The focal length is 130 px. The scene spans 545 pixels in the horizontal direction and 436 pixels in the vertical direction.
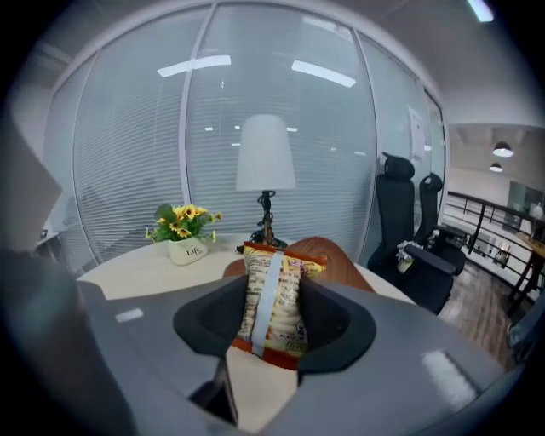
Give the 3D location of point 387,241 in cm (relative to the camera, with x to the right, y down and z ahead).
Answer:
(64.1, 15.0, 58.7)

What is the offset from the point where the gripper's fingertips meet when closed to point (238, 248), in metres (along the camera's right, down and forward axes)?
(-0.104, 0.051, 0.282)

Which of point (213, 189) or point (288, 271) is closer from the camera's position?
point (288, 271)

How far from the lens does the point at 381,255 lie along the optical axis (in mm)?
649

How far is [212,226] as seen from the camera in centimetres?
60.4

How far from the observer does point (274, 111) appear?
50.8 cm

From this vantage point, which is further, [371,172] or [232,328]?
[371,172]

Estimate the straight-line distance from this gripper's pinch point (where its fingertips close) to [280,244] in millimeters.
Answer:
281

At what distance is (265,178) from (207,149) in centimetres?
43.1

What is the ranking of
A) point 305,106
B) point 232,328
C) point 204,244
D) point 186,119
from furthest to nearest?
point 305,106 > point 186,119 > point 204,244 > point 232,328

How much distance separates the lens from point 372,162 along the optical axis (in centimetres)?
67.3

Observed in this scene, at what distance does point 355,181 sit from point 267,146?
66.5 centimetres

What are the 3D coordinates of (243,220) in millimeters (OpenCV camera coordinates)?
(-150, 25, 626)

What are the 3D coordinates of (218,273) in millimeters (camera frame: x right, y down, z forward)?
(-148, 155, 307)

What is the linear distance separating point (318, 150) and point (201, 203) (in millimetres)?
636

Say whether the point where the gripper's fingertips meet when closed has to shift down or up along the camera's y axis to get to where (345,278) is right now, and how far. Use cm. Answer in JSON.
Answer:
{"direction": "down", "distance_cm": 6.7}

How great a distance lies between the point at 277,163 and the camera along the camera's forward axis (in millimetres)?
266

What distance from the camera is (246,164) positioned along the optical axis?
276 millimetres

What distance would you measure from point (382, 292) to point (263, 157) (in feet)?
1.312

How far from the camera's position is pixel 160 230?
31.1 cm

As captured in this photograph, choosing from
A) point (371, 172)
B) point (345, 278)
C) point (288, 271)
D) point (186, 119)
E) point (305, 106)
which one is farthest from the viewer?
point (371, 172)

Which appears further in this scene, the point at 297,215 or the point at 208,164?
the point at 297,215

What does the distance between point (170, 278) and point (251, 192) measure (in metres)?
0.462

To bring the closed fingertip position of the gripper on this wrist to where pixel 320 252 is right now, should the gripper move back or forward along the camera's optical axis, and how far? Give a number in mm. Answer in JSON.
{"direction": "forward", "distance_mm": 164}

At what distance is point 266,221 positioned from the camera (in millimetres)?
359

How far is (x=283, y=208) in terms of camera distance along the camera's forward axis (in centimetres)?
65.1

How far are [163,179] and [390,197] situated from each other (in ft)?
4.009
